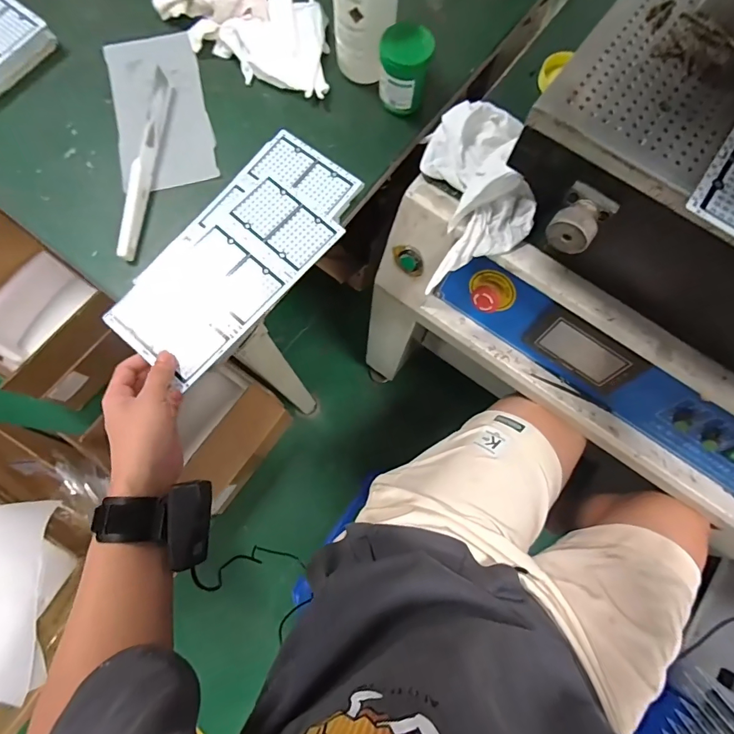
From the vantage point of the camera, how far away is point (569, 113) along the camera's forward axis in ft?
1.038

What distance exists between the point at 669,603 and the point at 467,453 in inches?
11.57

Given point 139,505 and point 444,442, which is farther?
point 444,442

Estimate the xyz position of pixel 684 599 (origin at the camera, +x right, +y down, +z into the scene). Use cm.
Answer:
(39.6, 29.0, 52.7)

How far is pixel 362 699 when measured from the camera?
238 millimetres

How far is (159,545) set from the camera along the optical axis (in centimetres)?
35.9

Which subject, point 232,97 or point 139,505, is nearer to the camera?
point 139,505

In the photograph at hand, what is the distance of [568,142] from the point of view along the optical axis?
0.324m

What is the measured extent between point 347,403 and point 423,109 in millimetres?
750

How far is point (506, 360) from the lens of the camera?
2.007ft

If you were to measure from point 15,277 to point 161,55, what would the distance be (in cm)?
83.2

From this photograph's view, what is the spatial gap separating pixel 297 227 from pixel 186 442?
750mm

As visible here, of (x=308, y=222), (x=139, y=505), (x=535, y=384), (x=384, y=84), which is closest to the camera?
(x=139, y=505)

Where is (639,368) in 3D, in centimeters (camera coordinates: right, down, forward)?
(33.4, 0.2, 51.9)

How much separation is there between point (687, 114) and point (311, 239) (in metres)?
0.338

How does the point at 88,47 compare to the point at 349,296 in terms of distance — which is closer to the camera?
the point at 88,47

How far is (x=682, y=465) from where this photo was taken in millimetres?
576

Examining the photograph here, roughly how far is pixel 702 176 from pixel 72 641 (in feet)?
1.875

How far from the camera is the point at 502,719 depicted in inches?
10.33

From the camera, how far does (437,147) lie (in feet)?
1.695

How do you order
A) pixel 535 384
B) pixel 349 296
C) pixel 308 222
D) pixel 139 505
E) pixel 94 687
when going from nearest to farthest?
pixel 94 687
pixel 139 505
pixel 308 222
pixel 535 384
pixel 349 296

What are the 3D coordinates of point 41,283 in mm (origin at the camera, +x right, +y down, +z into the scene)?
(-868, -224, 1129)

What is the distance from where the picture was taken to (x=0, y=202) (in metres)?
0.497
